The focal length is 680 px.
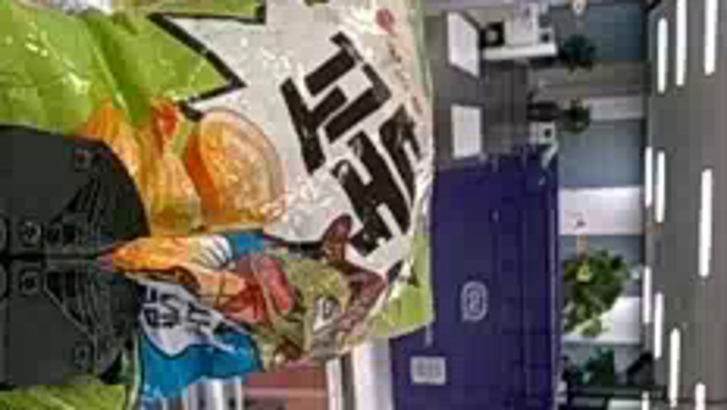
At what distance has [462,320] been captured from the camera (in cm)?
129.4

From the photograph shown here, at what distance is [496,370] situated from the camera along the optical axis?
4.188 feet

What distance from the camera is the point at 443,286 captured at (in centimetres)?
130.0

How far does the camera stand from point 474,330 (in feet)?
4.22

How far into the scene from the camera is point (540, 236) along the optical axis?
1.22 meters

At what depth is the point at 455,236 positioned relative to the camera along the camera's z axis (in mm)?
1275

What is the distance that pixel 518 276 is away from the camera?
4.076ft

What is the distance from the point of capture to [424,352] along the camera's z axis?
4.364 feet

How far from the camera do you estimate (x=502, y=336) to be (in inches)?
49.88
